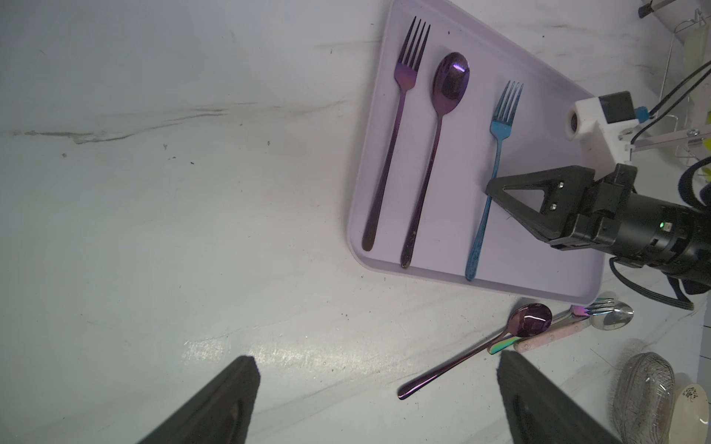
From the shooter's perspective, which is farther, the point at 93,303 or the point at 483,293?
the point at 483,293

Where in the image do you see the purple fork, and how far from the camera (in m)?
[393,153], 0.252 m

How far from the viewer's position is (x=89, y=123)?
171 millimetres

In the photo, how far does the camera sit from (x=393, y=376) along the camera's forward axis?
0.260m

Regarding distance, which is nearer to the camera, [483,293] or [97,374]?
[97,374]

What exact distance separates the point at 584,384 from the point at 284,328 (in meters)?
0.461

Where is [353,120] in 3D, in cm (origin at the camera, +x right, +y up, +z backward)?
(-0.6, 9.0, -23.7)

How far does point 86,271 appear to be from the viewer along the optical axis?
0.565 ft

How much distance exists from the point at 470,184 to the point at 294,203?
19.8cm

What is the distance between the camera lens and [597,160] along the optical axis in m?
0.225

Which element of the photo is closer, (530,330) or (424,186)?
(424,186)

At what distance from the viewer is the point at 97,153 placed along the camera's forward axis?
173mm

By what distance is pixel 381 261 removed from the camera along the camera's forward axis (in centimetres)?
25.1

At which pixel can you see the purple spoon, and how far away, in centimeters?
(431, 162), 26.4 centimeters

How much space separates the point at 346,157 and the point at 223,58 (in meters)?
0.122

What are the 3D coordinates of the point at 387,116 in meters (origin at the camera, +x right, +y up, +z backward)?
(0.027, 0.098, -0.249)

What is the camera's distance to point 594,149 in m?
0.226

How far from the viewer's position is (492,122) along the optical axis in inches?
11.63

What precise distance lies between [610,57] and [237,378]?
598 millimetres
